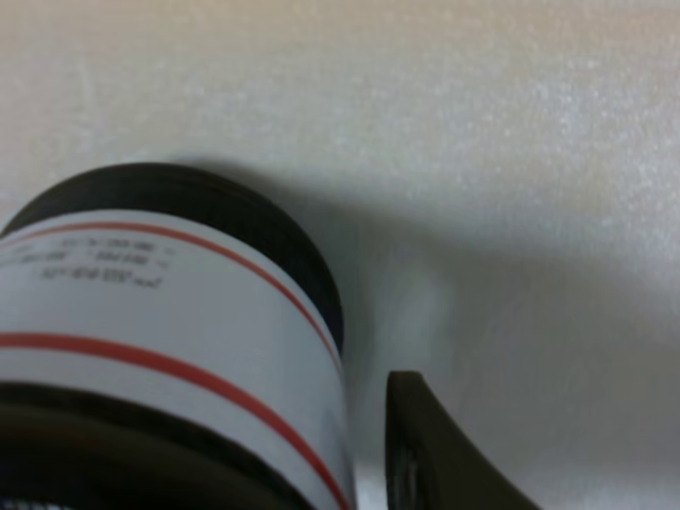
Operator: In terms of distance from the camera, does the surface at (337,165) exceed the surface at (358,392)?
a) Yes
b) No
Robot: b
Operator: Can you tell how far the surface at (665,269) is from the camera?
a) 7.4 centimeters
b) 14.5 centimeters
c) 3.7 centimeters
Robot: b
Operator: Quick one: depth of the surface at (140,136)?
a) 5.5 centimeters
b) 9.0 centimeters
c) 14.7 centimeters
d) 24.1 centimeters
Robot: c
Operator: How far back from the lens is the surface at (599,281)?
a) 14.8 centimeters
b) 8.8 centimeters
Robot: a
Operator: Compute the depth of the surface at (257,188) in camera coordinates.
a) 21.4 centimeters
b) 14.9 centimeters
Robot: b
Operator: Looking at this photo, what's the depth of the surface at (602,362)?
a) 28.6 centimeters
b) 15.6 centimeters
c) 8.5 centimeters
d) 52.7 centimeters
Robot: b
